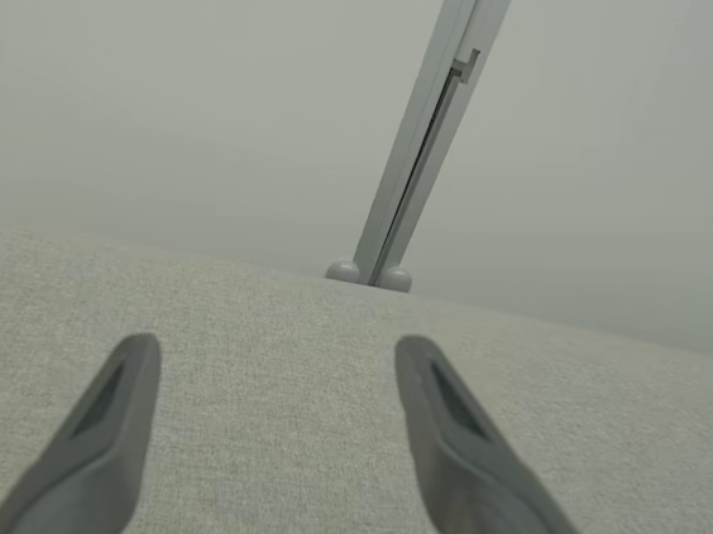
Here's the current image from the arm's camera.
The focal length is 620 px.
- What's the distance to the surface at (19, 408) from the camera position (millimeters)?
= 240
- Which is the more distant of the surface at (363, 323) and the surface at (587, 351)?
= surface at (587, 351)
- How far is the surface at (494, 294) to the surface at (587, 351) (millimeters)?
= 378
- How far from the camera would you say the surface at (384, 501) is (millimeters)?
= 256
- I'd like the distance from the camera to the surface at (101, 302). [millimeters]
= 325
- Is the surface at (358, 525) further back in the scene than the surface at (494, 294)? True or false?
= false
